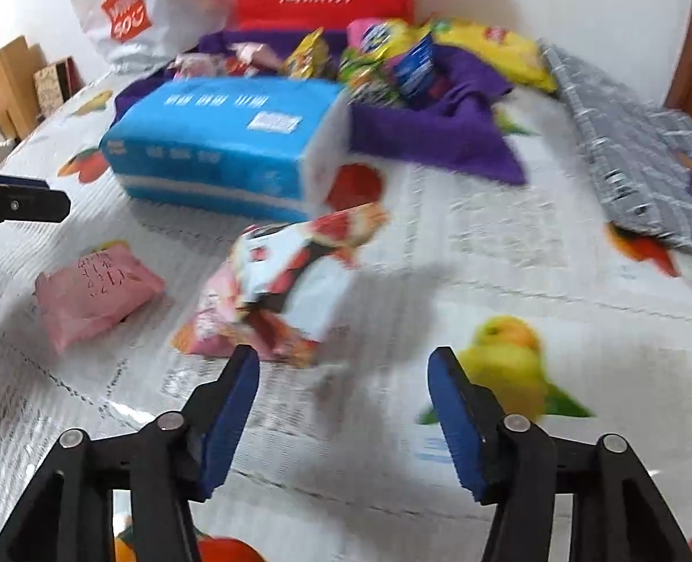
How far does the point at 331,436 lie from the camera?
136 mm

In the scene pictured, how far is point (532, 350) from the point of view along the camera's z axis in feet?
0.522

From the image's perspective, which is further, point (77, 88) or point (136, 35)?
point (77, 88)

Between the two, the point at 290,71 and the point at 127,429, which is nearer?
the point at 127,429

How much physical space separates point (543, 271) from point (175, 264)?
0.713 feet

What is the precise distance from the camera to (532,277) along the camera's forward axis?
185 millimetres

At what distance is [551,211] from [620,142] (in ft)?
0.417

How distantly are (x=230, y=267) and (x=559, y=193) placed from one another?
9.22 inches

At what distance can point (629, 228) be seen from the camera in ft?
0.624

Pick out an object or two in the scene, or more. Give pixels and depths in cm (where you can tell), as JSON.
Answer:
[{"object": "grey checked fabric bag", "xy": [647, 159]}, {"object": "panda snack packet", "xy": [297, 274], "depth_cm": 11.7}]

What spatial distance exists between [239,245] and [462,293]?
116 mm

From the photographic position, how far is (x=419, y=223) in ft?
0.687

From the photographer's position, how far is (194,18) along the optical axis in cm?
34.9

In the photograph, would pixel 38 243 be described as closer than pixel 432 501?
No

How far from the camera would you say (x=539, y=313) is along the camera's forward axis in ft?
0.562

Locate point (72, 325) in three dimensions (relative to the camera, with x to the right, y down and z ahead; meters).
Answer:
(-0.136, 0.024, 0.137)

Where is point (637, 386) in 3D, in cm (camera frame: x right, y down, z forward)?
(16.0, 6.0, 13.9)

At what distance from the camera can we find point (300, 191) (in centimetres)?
17.9
